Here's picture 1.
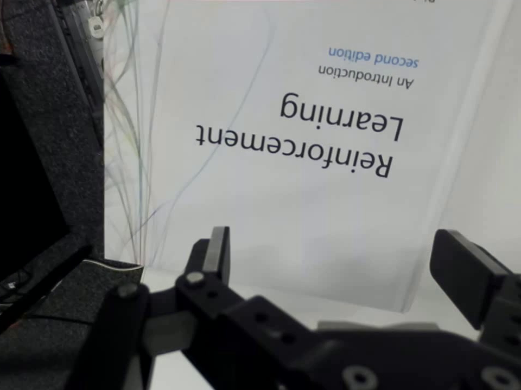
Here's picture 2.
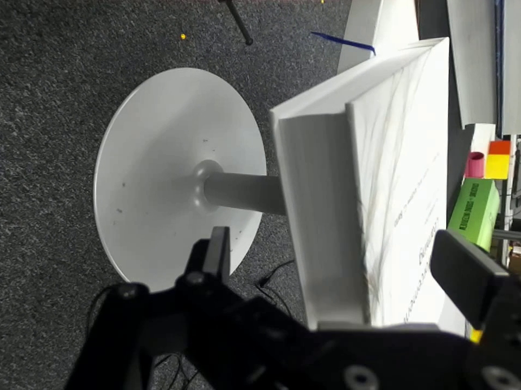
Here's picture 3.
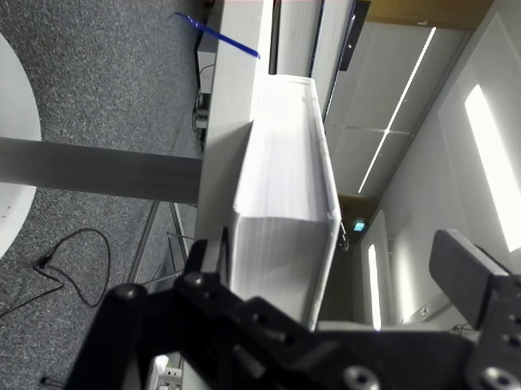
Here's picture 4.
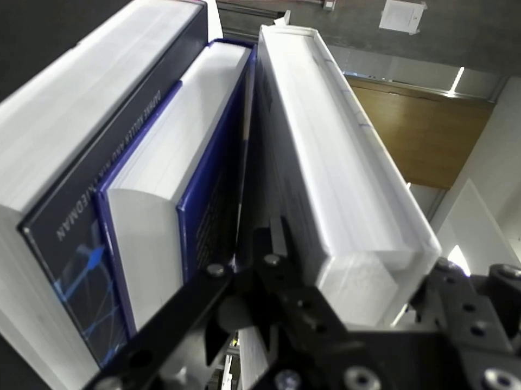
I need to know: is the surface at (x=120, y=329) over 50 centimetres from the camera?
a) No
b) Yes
a
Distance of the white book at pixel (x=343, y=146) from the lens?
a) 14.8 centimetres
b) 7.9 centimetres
a
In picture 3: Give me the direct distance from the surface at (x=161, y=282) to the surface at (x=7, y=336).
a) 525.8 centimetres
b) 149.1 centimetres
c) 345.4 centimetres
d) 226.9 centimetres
b
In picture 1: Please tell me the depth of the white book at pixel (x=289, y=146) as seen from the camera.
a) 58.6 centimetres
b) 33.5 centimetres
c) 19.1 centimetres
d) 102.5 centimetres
c
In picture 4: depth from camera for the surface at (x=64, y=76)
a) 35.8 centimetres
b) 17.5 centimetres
b
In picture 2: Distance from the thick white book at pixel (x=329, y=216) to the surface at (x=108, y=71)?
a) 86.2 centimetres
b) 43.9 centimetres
a
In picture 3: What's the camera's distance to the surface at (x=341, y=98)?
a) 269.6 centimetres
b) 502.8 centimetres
b
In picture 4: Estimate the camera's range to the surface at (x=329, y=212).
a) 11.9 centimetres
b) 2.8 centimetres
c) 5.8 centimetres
a
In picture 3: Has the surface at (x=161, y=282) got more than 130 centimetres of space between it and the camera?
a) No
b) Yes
b
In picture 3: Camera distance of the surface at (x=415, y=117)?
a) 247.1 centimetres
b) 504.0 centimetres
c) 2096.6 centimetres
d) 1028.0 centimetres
b
